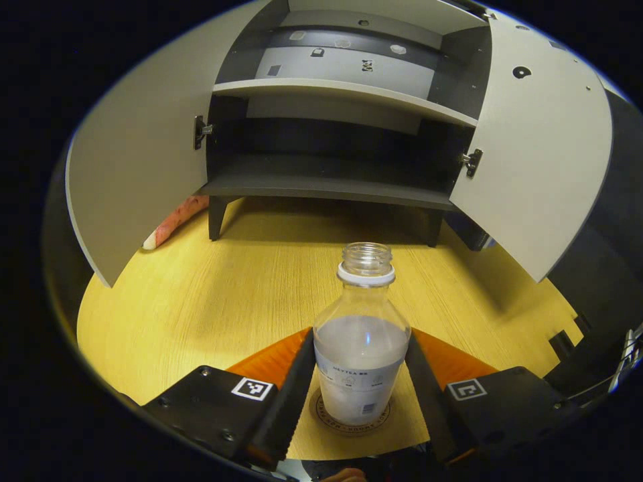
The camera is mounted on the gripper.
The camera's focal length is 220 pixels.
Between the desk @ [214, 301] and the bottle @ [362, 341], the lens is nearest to the bottle.
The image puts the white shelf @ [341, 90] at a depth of 0.245 metres.
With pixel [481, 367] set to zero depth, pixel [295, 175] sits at 0.286 metres.
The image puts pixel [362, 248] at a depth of 0.117 metres.
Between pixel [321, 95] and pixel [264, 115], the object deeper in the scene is pixel [264, 115].
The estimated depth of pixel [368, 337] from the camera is 0.103 metres.
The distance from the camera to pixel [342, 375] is 0.099 metres.
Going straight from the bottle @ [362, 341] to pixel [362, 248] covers 0.059 metres.
